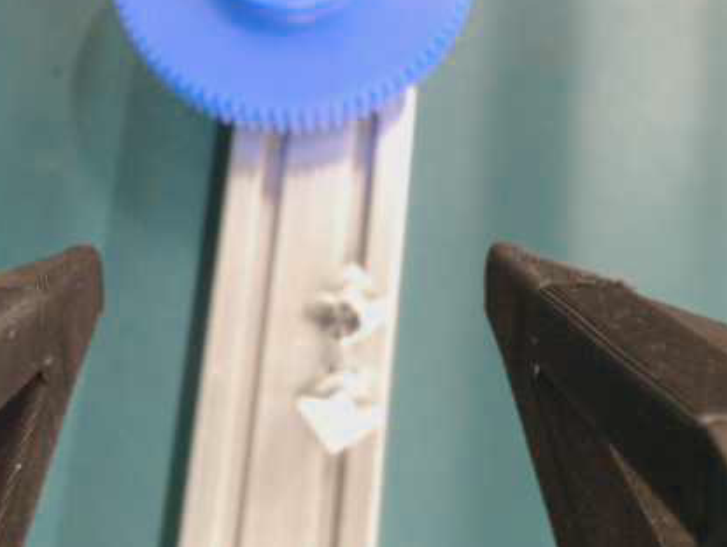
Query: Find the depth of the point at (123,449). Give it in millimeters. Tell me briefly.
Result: The estimated depth of the point at (123,449) from the camera is 361 mm.
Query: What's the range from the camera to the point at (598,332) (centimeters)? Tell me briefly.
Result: From the viewpoint of this photo, the point at (598,332) is 12.3 cm away.
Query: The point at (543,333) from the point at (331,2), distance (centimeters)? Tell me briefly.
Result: The point at (543,333) and the point at (331,2) sit about 22.4 cm from each other.
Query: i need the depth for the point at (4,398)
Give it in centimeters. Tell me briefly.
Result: The camera sees the point at (4,398) at a depth of 12.3 cm.
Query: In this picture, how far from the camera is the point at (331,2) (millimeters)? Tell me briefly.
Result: The point at (331,2) appears at a camera distance of 341 mm.
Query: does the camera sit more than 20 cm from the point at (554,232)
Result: Yes.
